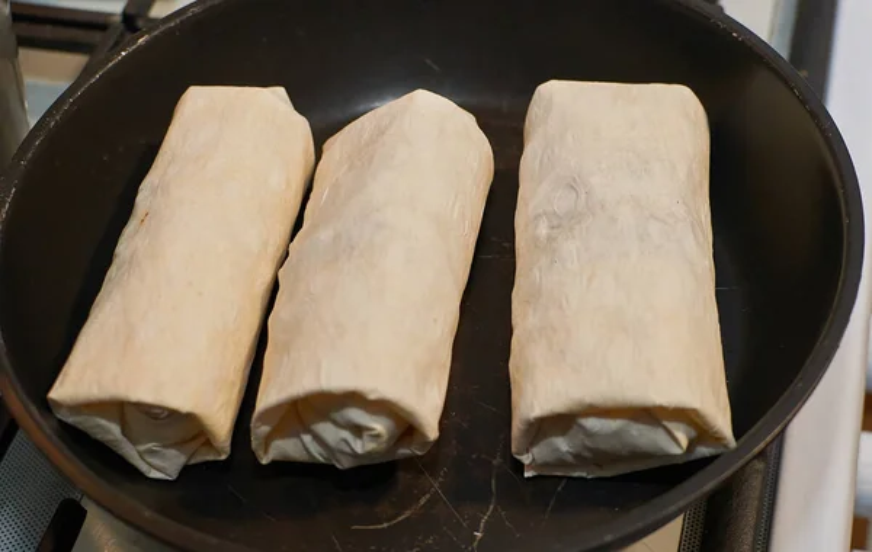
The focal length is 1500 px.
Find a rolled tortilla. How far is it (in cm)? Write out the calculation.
Pixel: (615, 285)
Edge pixels: (615, 84), (615, 474)
Apparent span = 474 - 84 = 390 px
Actual span ≈ 13.0 cm
Distance from the camera = focal length · actual span / apparent span = 1500 · 13.0 / 390 = 50.0 cm
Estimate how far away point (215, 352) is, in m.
0.494
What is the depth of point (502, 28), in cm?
61.1
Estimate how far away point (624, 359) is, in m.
0.475
